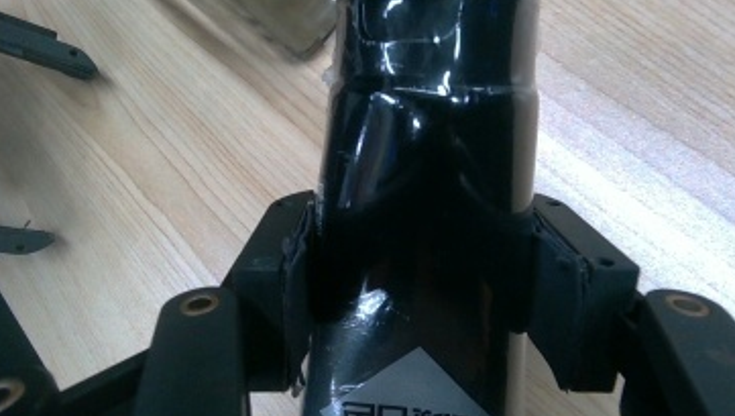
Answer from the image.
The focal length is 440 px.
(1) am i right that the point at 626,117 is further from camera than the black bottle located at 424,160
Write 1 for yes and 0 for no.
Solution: 1
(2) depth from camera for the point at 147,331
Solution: 187mm
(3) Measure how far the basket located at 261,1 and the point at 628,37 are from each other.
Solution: 120mm
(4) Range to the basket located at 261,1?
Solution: 143mm
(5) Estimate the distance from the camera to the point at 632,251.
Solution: 133mm
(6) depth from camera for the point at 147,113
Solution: 201mm
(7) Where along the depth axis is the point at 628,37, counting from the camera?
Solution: 140mm
